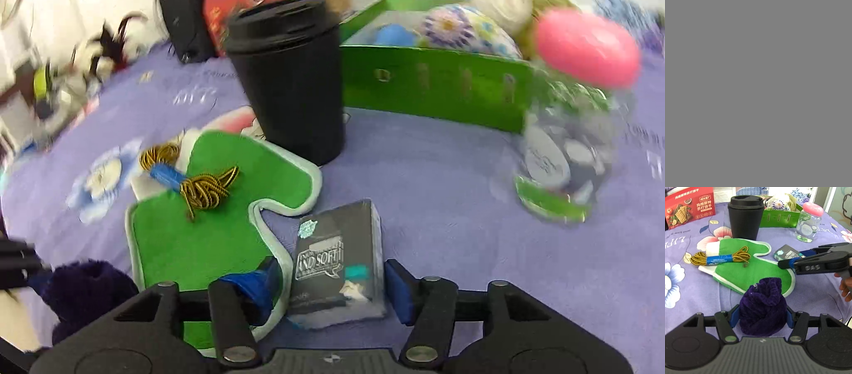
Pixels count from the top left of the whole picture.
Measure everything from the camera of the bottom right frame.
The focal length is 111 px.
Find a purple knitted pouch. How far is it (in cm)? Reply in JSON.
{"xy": [762, 307], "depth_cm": 12.0}
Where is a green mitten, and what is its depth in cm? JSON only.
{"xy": [745, 270], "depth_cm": 20.2}
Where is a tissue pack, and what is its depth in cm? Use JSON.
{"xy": [786, 253], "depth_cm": 23.5}
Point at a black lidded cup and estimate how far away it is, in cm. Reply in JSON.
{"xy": [746, 216], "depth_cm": 20.3}
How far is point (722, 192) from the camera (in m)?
0.399
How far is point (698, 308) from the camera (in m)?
0.159
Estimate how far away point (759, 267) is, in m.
0.213
